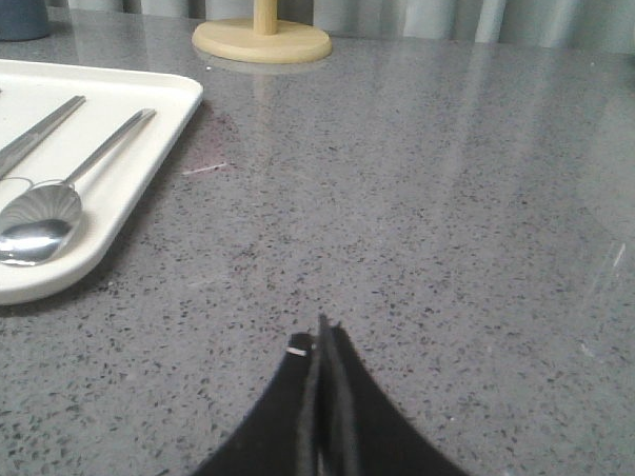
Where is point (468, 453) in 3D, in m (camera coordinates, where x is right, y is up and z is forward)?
(0.047, -0.067, 0.165)

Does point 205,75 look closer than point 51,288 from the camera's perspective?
No

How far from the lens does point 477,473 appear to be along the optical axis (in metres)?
0.159

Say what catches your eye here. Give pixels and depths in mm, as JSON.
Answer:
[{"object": "spoon", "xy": [41, 216], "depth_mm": 235}, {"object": "tray", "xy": [136, 187], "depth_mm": 257}]

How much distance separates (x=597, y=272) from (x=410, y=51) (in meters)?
0.409

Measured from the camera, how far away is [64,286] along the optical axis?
204 mm

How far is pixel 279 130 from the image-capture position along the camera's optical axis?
370 millimetres

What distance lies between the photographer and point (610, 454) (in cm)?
16.8

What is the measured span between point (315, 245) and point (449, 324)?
7.4 cm

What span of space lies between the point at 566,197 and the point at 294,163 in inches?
6.51

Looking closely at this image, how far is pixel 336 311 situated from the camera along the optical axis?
0.703 feet

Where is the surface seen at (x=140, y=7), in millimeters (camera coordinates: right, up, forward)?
(-223, 291, 653)

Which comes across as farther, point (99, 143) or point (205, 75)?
point (205, 75)

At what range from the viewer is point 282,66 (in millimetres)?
501

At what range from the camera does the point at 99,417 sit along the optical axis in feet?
0.541

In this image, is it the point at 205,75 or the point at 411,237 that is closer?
the point at 411,237

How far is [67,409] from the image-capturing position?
0.547 ft

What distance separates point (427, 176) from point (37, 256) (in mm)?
219
